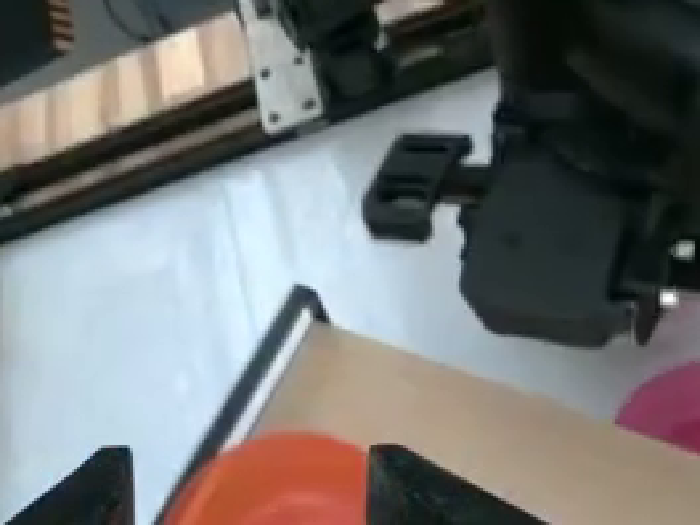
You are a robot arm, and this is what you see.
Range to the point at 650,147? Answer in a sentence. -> That's 11.7 inches.
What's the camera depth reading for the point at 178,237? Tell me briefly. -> Close to 28.0 inches.
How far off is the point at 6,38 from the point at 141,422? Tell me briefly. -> Around 79.7 inches, point to point.
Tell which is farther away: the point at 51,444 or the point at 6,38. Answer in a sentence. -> The point at 6,38, it's more distant.
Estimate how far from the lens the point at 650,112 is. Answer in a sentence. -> The camera is 10.5 inches from the point at 650,112.
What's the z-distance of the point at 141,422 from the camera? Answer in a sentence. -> Its depth is about 24.4 inches.
